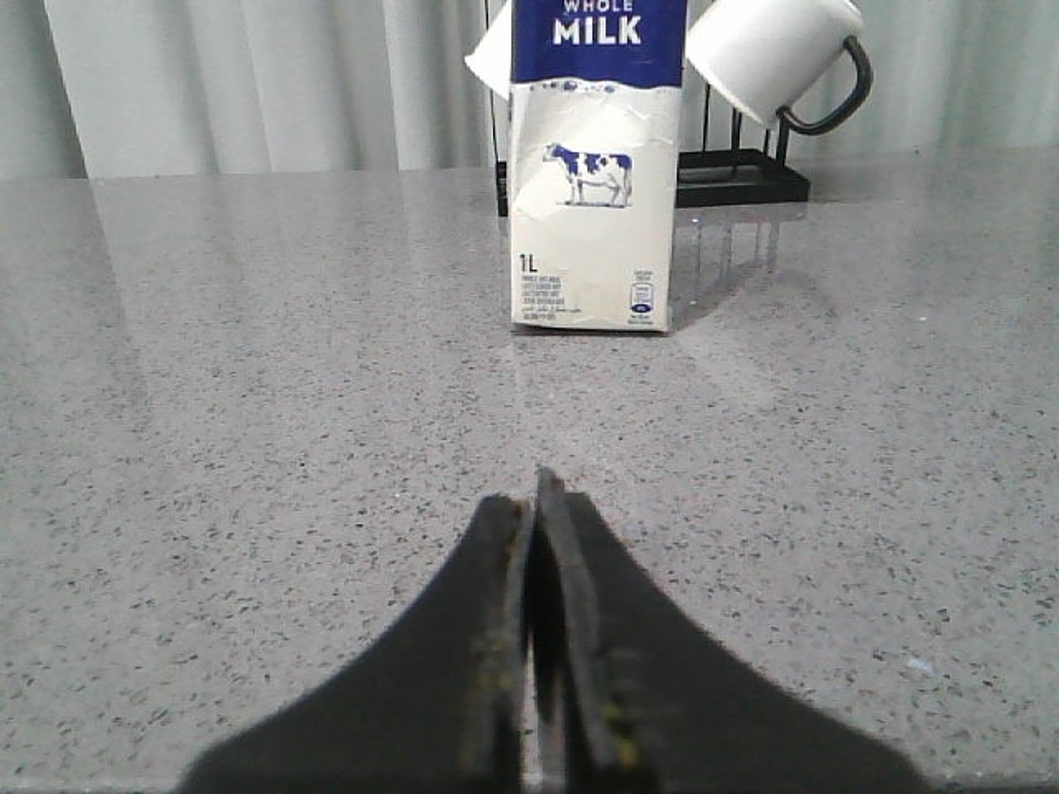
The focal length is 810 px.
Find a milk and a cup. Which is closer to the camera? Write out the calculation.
Milk: pixel (598, 70), depth ≈ 33.1 cm
Cup: pixel (758, 50), depth ≈ 51.9 cm
Comparison: 33.1 < 51.9
Closer: milk
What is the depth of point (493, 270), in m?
0.48
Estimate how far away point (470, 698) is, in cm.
6.6
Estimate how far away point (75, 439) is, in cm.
31.4
